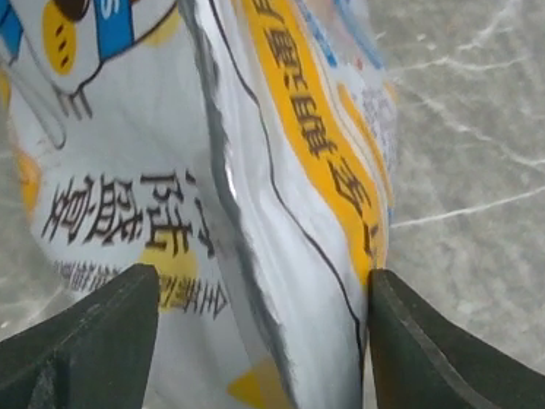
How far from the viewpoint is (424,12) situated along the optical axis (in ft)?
1.44

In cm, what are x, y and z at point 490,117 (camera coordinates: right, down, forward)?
(15.8, -6.3, 45.8)

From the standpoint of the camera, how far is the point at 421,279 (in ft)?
1.45

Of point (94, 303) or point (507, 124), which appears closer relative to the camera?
point (94, 303)

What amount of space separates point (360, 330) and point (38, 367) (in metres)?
0.07

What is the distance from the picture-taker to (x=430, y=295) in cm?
44.3

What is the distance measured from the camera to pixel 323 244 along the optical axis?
13.2cm

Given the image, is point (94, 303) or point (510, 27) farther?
point (510, 27)

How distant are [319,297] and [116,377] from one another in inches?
1.65

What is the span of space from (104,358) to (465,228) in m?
0.38

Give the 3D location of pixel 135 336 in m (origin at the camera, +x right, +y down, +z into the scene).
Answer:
(-0.027, 0.026, 0.126)

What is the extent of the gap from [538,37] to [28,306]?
15.72 inches

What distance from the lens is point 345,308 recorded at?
0.436 ft

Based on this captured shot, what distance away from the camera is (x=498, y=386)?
78 millimetres

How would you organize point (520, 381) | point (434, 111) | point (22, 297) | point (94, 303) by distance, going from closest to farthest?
point (520, 381)
point (94, 303)
point (22, 297)
point (434, 111)

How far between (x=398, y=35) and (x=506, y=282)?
19.6 centimetres

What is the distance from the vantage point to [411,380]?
0.312ft

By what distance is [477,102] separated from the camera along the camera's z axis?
0.45m

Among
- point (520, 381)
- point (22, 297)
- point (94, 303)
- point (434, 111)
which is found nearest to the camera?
point (520, 381)

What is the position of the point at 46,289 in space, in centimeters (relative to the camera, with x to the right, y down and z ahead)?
(-12.8, 4.8, 36.0)

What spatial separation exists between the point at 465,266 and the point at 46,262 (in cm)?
28.2

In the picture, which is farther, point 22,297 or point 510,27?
point 510,27

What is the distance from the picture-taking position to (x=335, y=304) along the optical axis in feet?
0.43
